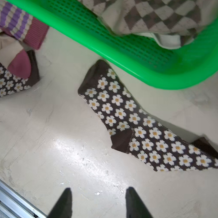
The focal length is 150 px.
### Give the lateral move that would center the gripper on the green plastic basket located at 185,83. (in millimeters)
right: 108 mm

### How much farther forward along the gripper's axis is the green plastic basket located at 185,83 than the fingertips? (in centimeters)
~11.8 cm

